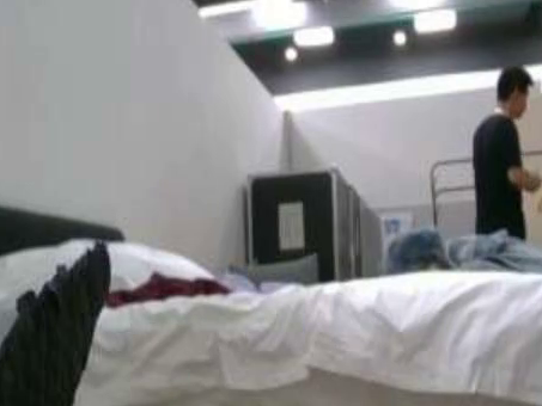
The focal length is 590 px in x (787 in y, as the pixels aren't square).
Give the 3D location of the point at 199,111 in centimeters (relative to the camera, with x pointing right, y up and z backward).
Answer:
(-48.0, 47.4, -415.7)

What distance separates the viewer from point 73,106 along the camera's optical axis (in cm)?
270.6

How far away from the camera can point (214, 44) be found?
14.856ft

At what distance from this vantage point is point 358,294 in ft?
4.144

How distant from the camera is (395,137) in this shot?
5.704 m

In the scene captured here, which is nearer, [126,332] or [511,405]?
[511,405]

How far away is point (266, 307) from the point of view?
4.287 ft

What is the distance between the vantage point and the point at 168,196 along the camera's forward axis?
3598 millimetres

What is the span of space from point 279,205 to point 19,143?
9.096 feet

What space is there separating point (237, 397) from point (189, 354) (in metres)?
0.135

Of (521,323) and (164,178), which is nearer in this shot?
(521,323)

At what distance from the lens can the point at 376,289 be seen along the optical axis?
126.7 cm

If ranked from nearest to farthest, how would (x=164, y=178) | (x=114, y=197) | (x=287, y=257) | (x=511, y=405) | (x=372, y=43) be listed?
(x=511, y=405) < (x=114, y=197) < (x=164, y=178) < (x=287, y=257) < (x=372, y=43)

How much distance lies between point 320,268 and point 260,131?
1.374 meters

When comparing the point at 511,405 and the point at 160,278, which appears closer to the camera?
the point at 511,405

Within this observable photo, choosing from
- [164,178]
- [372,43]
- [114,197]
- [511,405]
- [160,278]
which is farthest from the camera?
[372,43]

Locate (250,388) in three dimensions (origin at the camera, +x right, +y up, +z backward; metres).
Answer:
(-0.039, -0.305, -1.255)

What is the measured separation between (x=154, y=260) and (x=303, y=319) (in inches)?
36.24

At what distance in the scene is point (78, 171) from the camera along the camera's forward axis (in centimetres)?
271.8

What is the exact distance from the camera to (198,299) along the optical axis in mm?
1370

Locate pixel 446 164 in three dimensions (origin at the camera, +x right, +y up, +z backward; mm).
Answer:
(1615, 263, -5219)

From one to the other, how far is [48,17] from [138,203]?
2.968 ft

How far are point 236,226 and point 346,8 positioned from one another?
3.690 m
